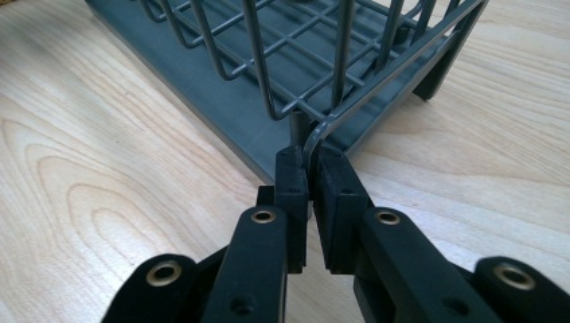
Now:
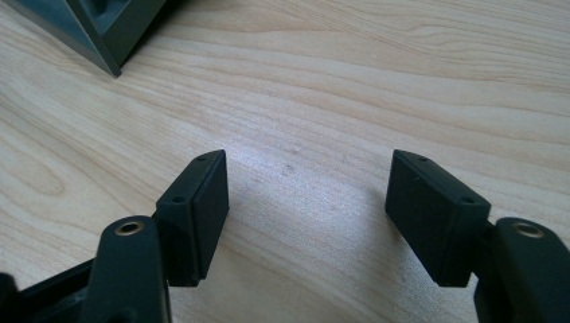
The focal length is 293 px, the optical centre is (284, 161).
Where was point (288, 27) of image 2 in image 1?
[497, 172]
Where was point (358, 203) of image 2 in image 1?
out of view
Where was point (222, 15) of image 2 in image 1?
[411, 142]
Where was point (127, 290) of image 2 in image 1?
on the gripper
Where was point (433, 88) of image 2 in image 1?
out of view
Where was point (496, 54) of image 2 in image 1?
out of view
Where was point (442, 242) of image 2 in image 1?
on the gripper
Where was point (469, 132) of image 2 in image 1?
out of view
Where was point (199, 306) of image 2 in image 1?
out of view
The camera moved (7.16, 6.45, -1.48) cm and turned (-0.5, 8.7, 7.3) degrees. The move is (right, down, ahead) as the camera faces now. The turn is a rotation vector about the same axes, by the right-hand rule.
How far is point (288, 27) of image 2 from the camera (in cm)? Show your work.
Match in image 1: (497, 172)
Lens distortion: small
Corrected for the turn = (497, 172) rotated by (0.5, -8.7, -7.3) degrees = (435, 147)
Disparity in x = 435 − 288 = 147 px
Pixels from centre = 435 − 284 = 151 px
Depth = (focal length × move right − pixels from centre × move ahead) ÷ disparity = (293 × 7.16 − 151 × (-1.48)) ÷ 147 = (2097.88 − (-223.48)) ÷ 147 = 2321.36 ÷ 147 = 15.8 cm
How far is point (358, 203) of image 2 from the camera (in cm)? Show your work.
Match in image 1: out of view, so can't triangulate
Estimated depth ≈ 10.9 cm
